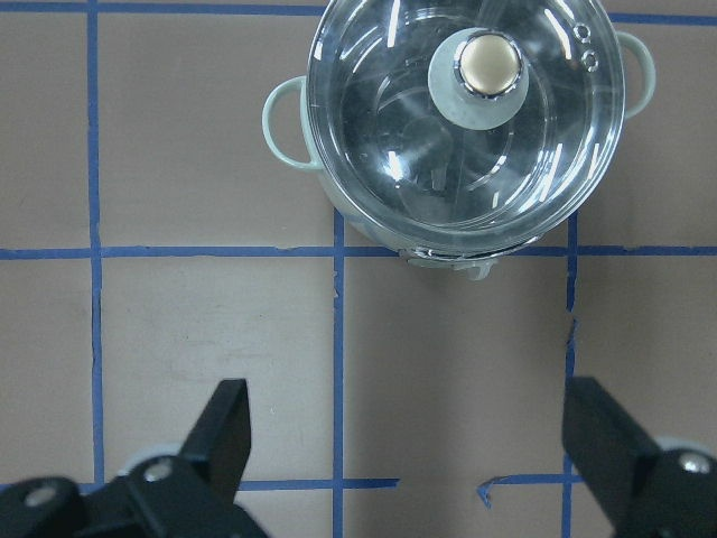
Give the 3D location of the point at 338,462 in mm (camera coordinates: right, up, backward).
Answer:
(-29, -198, -532)

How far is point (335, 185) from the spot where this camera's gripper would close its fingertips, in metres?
0.25

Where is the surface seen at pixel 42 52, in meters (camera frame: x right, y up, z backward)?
(-0.313, 0.207, -0.502)

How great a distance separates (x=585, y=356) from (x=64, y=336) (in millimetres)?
523

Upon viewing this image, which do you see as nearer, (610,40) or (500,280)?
(610,40)

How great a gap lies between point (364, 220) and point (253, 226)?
16.1cm

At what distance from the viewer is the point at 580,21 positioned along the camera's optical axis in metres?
0.40

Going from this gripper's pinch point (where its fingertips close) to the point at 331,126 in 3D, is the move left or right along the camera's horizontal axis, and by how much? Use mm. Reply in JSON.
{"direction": "left", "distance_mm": 39}

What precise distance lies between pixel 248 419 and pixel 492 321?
420mm

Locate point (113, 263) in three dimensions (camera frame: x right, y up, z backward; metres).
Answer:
(-0.248, 0.003, -0.513)

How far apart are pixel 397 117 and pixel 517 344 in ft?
0.84

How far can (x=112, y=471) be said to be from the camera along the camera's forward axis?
52.1 cm

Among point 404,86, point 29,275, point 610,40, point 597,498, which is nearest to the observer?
point 597,498

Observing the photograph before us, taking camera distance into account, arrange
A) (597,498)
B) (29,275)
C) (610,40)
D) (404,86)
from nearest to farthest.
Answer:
(597,498), (610,40), (404,86), (29,275)

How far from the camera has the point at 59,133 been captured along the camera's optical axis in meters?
0.51

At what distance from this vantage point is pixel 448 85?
34.7cm

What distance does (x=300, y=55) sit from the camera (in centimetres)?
51.5

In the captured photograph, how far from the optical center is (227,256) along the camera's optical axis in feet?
1.70

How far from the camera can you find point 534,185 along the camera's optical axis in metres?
0.45

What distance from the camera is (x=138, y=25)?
0.51 m

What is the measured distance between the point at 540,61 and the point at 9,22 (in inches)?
19.57

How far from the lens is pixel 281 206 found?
519 mm

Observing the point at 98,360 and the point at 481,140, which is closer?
the point at 481,140

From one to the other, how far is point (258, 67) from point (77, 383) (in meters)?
0.36

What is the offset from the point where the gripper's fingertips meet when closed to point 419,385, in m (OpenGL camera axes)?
(0.041, -0.081, -0.373)

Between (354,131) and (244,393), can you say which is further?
(354,131)

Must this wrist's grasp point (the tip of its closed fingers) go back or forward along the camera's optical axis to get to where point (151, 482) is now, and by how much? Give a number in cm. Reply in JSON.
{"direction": "back", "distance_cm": 6.4}
